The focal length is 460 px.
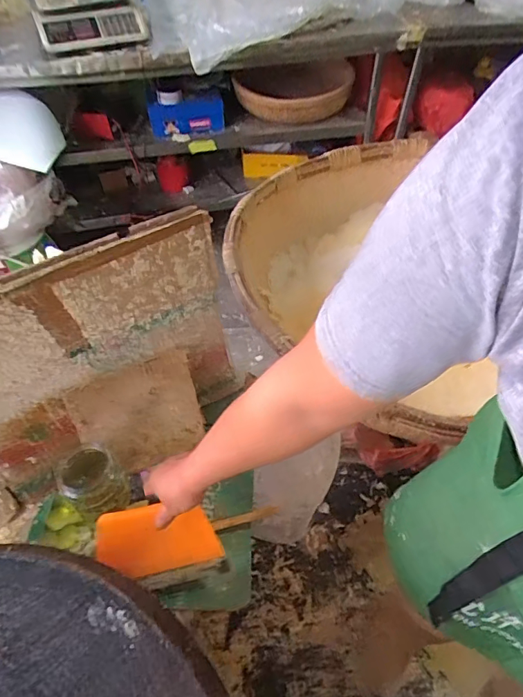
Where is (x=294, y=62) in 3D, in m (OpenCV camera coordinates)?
(0.111, -0.964, 1.561)

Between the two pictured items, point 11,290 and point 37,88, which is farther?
point 37,88

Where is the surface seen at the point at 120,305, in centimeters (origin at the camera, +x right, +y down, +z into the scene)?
(-20.8, -6.3, 68.3)

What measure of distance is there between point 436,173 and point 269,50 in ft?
5.175

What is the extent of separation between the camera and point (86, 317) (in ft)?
2.176

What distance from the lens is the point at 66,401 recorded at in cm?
73.1

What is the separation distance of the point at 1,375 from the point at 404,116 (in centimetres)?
187.3

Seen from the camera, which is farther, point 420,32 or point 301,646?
point 420,32

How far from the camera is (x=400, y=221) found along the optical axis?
0.241 metres

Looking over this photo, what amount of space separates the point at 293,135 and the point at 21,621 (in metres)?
1.851

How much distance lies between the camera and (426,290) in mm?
236

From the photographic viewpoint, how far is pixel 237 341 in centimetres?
179.2

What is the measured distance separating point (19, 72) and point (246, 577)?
4.926 feet

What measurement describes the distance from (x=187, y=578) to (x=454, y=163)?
676mm

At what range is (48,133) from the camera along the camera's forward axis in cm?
160.4

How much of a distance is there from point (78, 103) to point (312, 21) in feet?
2.760

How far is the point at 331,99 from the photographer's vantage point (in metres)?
1.778

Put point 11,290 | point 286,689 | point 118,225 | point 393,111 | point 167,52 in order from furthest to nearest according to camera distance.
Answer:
1. point 118,225
2. point 393,111
3. point 167,52
4. point 286,689
5. point 11,290

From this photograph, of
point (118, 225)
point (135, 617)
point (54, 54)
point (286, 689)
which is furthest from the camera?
point (118, 225)

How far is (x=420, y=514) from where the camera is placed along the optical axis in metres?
0.630

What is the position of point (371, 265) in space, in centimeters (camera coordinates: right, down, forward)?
(6.5, -5.0, 27.6)

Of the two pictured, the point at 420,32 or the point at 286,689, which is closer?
the point at 286,689

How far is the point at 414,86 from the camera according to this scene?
1855 mm
